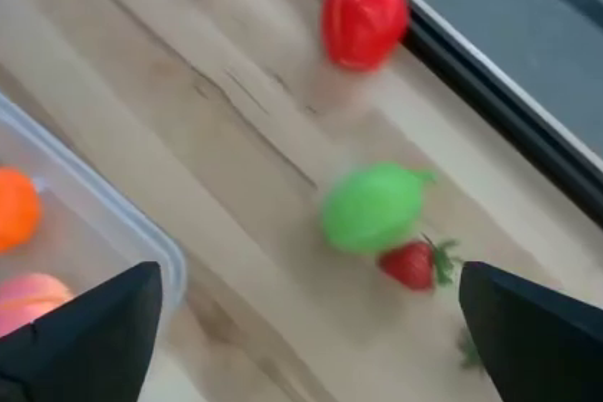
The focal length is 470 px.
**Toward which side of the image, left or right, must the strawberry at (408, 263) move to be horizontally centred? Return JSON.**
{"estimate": "left"}

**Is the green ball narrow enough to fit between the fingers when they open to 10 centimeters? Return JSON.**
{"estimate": true}

